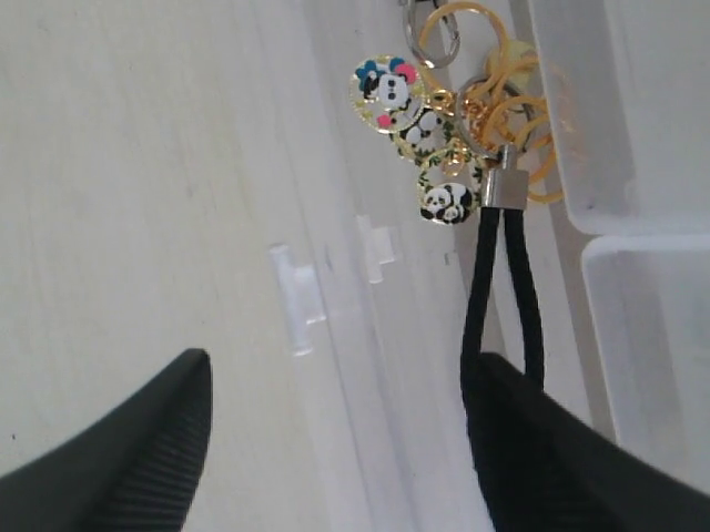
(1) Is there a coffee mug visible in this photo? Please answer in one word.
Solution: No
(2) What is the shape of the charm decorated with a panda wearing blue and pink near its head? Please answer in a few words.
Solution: Round, like a disc.
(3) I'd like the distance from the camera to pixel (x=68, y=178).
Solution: 22.1 centimeters, roughly.
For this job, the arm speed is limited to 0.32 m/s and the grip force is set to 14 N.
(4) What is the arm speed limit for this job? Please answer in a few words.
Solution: 0.32 m/s
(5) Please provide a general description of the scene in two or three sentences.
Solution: The photo looks down on a pale surface beside clear and whitish plastic containers. A bundle of rings, a looped black cord with a metal clasp, and small panda-decorated charms rests among them. Two dark gripper fingers are visible toward the bottom of the view.
